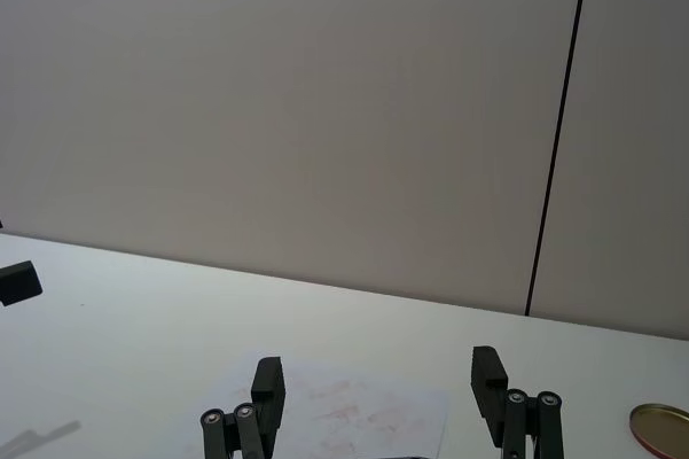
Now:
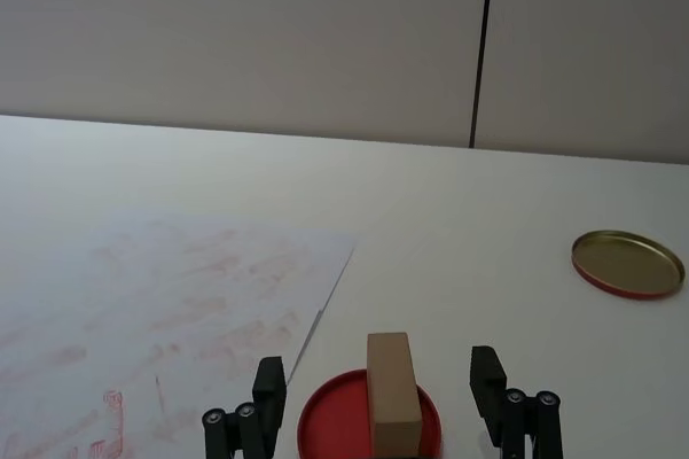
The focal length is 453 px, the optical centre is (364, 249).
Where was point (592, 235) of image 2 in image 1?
[646, 407]
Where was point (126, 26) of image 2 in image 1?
[255, 202]
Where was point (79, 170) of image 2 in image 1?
[206, 313]
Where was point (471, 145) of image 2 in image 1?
[527, 312]
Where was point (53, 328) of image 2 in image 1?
out of view
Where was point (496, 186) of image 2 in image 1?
[556, 354]
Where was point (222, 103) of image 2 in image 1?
[321, 263]
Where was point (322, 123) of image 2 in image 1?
[403, 285]
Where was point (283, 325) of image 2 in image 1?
out of view
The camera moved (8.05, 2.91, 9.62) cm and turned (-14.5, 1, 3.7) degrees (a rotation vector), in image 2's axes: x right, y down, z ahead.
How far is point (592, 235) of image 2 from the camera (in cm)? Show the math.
In image 1: (646, 407)
Lens distortion: small
Corrected for the turn = (646, 407) rotated by (14.5, -1, -3.7) degrees = (628, 269)
Disparity in x = 628 - 592 = 36 px
Pixels from centre = 628 - 364 = 264 px
Depth = (focal length * move right - pixels from centre * move ahead) / disparity = (453 * 8.05 - 264 * 9.62) / 36 = (3646.65 - 2539.68) / 36 = 1106.97 / 36 = 30.7 cm
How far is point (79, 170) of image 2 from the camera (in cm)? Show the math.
In image 1: (206, 313)
Lens distortion: small
Corrected for the turn = (206, 313) rotated by (14.5, -1, -3.7) degrees = (199, 208)
Disparity in x = 199 - 79 = 120 px
Pixels from centre = 199 - 364 = -165 px
Depth = (focal length * move right - pixels from centre * move ahead) / disparity = (453 * 8.05 - (-165) * 9.62) / 120 = (3646.65 - (-1587.3)) / 120 = 5233.95 / 120 = 43.6 cm
